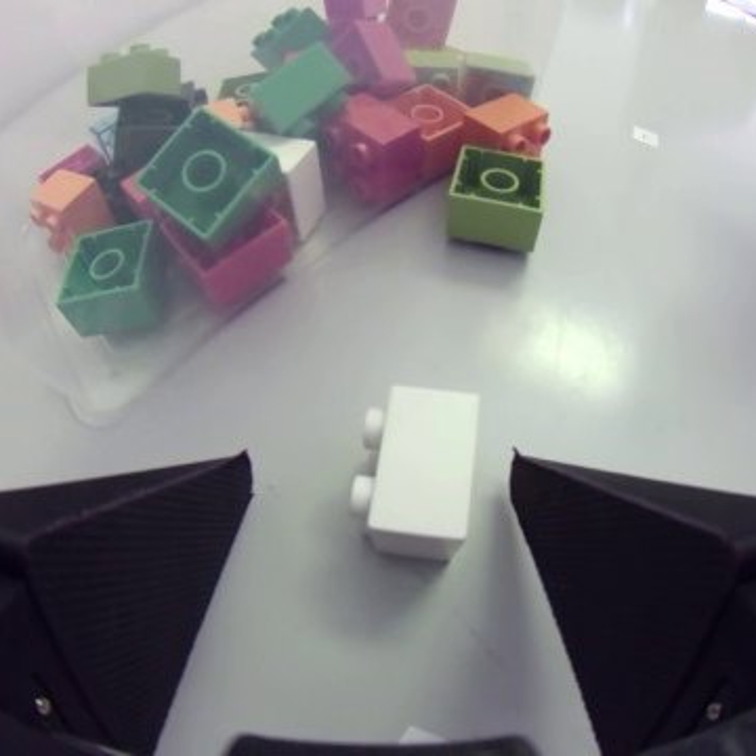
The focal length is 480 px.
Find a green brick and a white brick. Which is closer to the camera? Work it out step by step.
Green brick: at (494, 194), depth ≈ 15.2 cm
White brick: at (425, 471), depth ≈ 8.6 cm
Comparison: 8.6 < 15.2
Answer: white brick
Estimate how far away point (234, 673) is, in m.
0.093
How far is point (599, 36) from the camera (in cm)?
29.9
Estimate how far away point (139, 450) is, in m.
0.128
